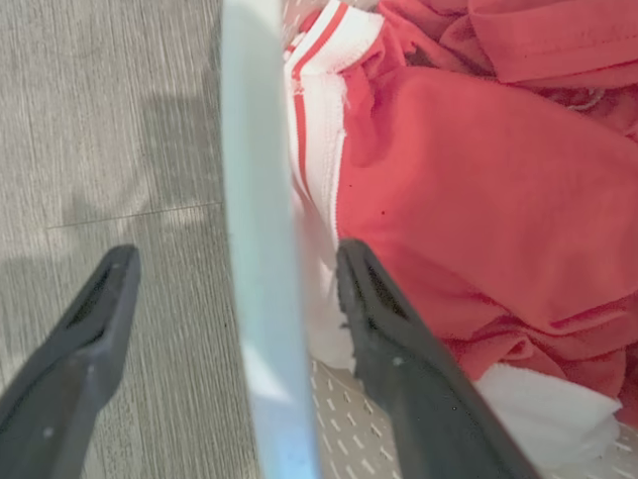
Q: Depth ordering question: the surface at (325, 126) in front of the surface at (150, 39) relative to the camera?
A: yes
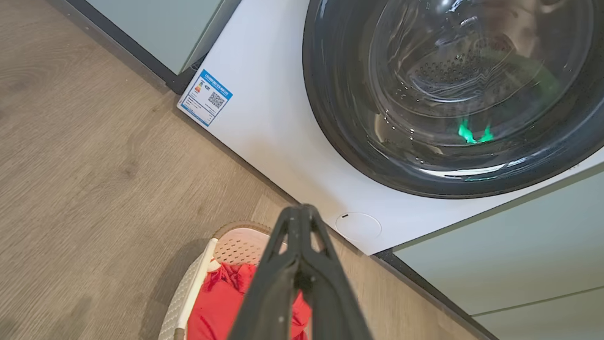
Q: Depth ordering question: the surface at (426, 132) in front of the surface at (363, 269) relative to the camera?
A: yes
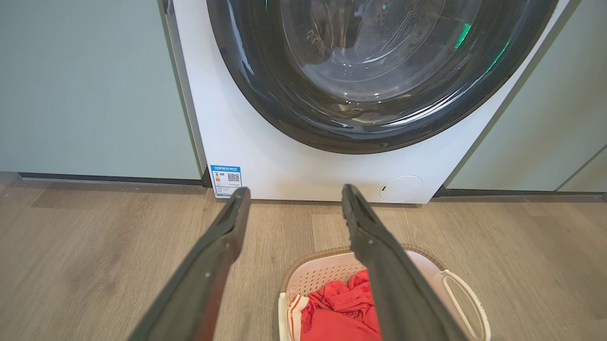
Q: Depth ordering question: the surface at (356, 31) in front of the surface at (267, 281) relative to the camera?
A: yes
